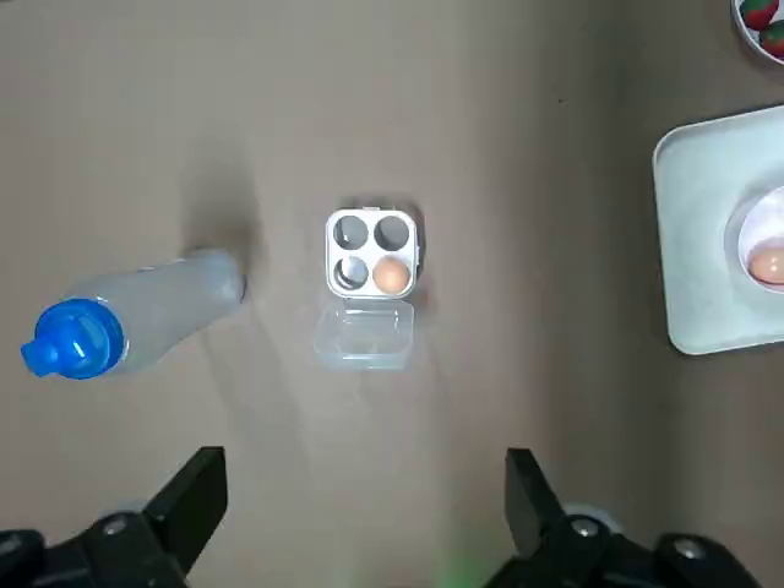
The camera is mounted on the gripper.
Q1. Report fingertip-to-egg carton at <363, 235> range. Answer in a sentence.
A1. Distance from the claw tips to the egg carton at <363, 235> is estimated at 16.6 inches.

Q2. my fingertips and the brown egg at <390, 272>: how far apart? Answer in a sentence.
A2. The Euclidean distance from the gripper fingertips to the brown egg at <390, 272> is 15.3 inches.

